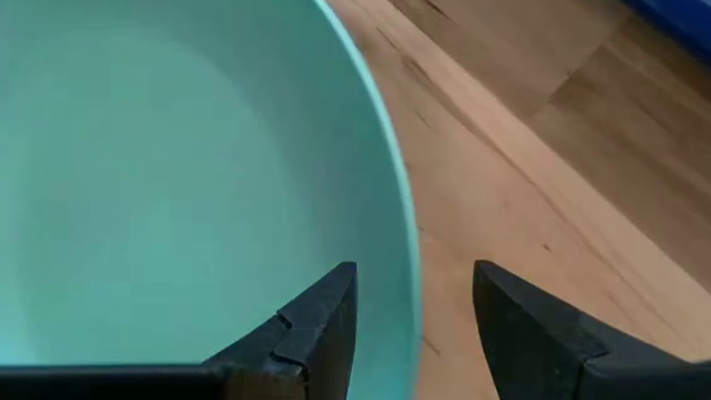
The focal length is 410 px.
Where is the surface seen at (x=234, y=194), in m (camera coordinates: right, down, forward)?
(-0.047, -0.002, 0.163)

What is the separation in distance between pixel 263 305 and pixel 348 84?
90 mm

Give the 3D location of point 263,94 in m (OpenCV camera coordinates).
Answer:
(-0.033, -0.038, 0.151)

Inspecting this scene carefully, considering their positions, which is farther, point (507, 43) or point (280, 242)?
point (280, 242)

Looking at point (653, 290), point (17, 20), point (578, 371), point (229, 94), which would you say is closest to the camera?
point (578, 371)

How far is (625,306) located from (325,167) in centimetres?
10.0

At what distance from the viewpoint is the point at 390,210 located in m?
0.12

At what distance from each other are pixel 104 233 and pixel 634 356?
209 mm

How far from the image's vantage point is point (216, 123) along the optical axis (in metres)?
0.16

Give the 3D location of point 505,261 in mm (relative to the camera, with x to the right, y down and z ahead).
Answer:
(47, 19, 125)

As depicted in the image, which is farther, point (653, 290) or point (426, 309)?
point (426, 309)

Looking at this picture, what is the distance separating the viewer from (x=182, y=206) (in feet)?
0.57

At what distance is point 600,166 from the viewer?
0.371 ft

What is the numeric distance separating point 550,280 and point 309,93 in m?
0.10

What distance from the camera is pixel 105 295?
198mm

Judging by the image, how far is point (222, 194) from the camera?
0.544ft

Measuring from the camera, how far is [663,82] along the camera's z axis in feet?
0.35

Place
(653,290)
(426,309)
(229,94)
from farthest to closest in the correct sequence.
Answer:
1. (229,94)
2. (426,309)
3. (653,290)

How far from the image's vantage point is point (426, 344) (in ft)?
0.45

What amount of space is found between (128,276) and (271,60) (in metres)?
0.12

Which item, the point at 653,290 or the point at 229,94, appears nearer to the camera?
the point at 653,290

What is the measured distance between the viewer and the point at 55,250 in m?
0.21

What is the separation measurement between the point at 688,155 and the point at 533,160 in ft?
0.13
